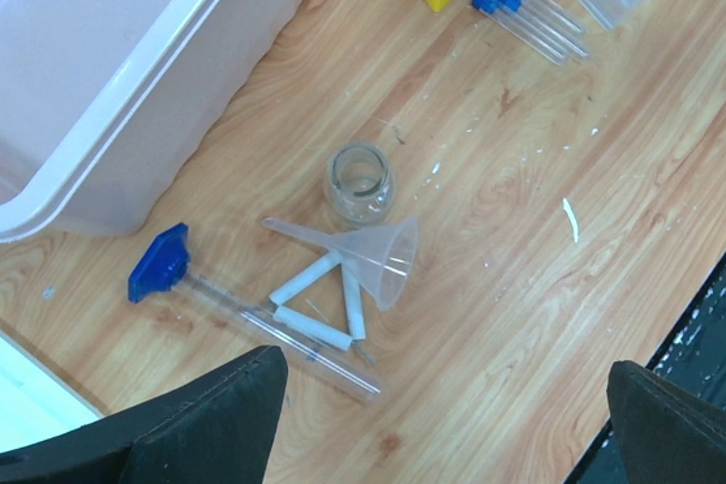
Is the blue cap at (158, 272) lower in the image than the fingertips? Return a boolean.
False

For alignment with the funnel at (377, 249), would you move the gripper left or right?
left

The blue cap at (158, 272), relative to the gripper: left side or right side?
left

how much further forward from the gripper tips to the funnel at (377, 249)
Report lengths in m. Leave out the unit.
0.173

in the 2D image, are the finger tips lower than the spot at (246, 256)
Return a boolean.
True

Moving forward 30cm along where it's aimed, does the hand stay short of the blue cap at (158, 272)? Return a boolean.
False

